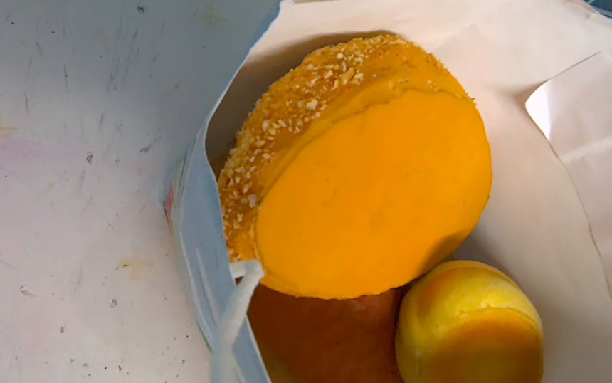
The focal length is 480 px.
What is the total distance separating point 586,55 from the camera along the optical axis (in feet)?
0.584

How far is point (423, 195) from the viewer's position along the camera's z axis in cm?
17.7

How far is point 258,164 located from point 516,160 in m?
0.126

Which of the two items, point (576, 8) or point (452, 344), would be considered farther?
point (452, 344)

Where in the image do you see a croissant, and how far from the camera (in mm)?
(340, 372), 212 mm

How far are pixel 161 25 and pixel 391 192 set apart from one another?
1.074ft

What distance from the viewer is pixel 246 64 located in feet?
0.505

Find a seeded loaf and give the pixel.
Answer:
(361,187)

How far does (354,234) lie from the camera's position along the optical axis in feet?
0.554

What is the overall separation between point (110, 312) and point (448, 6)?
0.969ft

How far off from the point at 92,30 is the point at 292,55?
12.14 inches

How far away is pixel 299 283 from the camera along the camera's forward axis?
0.546ft

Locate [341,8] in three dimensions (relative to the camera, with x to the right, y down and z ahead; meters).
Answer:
(0.011, -0.054, 0.154)

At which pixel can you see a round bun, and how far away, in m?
(470, 335), 0.194 m

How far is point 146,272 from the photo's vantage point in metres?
0.359

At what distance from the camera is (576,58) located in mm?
180

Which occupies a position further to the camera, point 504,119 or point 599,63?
point 504,119

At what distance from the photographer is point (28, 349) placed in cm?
31.8

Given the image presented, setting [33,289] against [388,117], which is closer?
[388,117]

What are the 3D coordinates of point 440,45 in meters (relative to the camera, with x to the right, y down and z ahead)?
(0.050, -0.051, 0.186)
